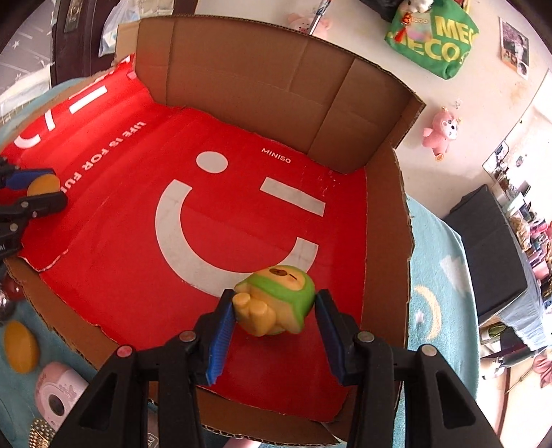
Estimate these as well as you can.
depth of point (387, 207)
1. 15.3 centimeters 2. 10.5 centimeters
1
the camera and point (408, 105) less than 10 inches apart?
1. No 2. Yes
2
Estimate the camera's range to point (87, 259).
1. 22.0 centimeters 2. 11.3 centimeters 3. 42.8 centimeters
2
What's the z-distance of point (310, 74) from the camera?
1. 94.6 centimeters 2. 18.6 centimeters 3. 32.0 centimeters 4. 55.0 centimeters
2
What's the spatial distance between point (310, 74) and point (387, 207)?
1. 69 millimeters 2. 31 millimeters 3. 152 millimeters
3
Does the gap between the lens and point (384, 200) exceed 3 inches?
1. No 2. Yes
2
